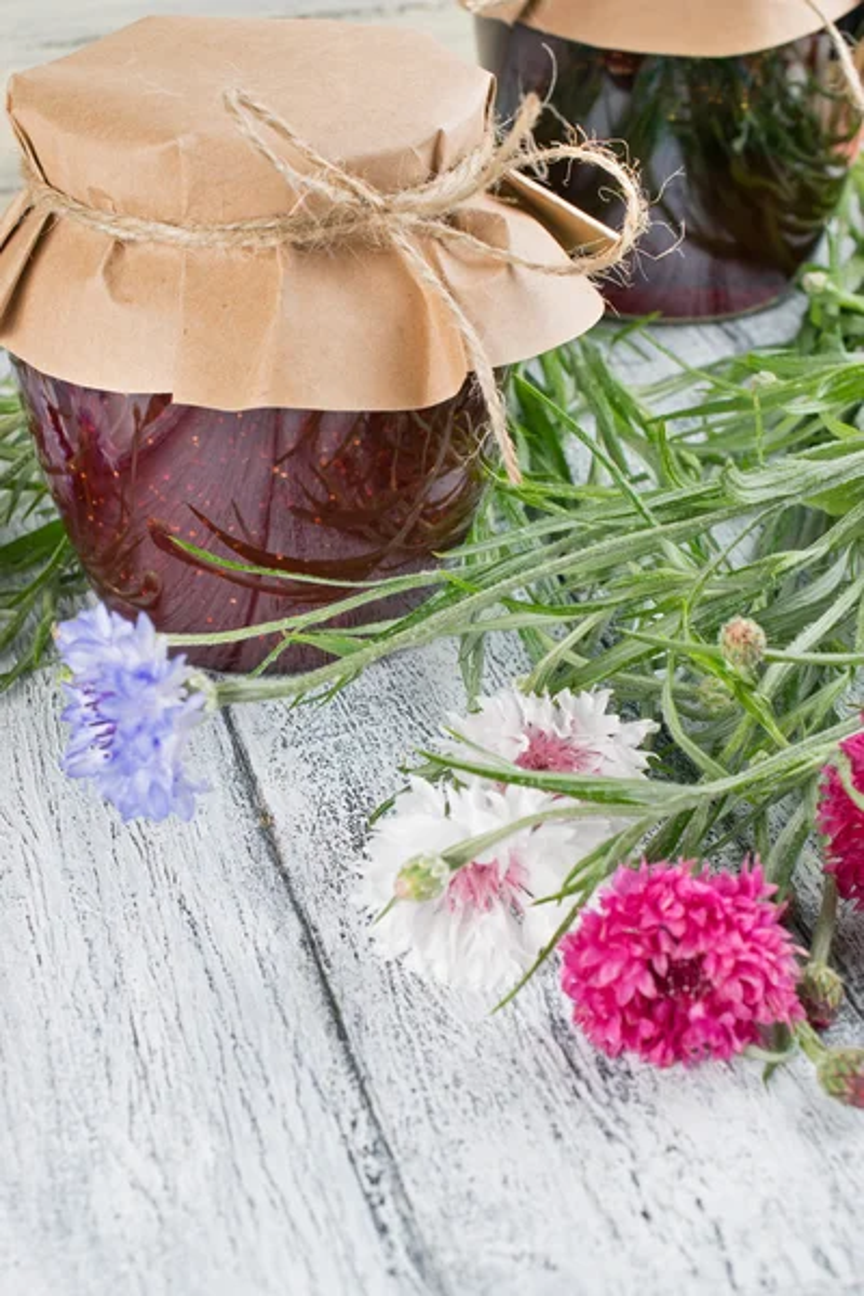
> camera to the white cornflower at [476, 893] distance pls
43.7 cm
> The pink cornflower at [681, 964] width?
3.8 cm
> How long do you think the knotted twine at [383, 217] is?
11.2 cm
